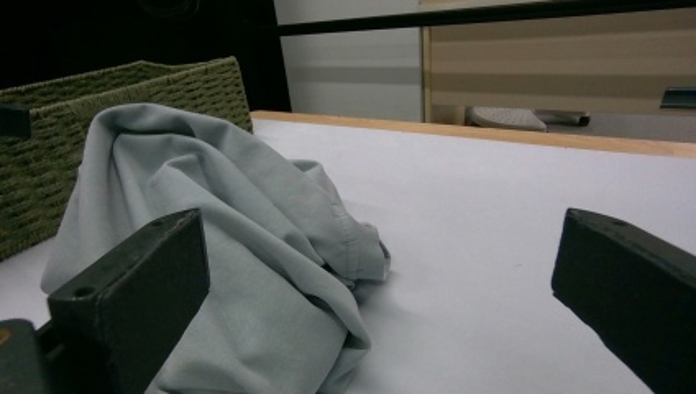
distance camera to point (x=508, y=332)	21 cm.
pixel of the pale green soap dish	Not in this picture.
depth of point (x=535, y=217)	30 cm.
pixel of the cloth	(x=222, y=238)
